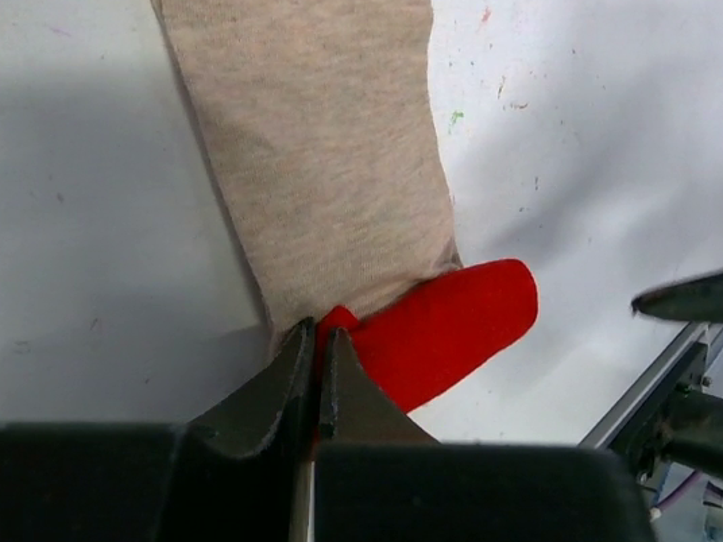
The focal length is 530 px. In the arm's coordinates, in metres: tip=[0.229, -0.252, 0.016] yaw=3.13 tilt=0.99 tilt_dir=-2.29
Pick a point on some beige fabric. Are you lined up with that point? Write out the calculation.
Beige fabric: pixel (300, 42)
Spot straight below the gripper: (300, 329)
Offset right in the image ~ -0.005 m
Offset up in the image ~ 0.078 m
Image right, in the arm's axes = (cos(yaw), sin(yaw)) = (cos(3.13), sin(3.13)) = (-1.000, 0.012)
Image up, in the arm's axes = (-sin(yaw), cos(yaw)) = (-0.012, -1.000)
Move = offset right * image right + offset up * image up = -0.005 * (-1.000, 0.012) + 0.078 * (-0.012, -1.000) = (0.004, -0.078) m
Target = tip + move = (0.229, -0.252) + (0.004, -0.078) = (0.233, -0.330) m
Distance to move = sqrt(0.004**2 + (-0.078)**2) = 0.078 m
Lined up (within 0.02 m)? 0.078 >= 0.02, so no
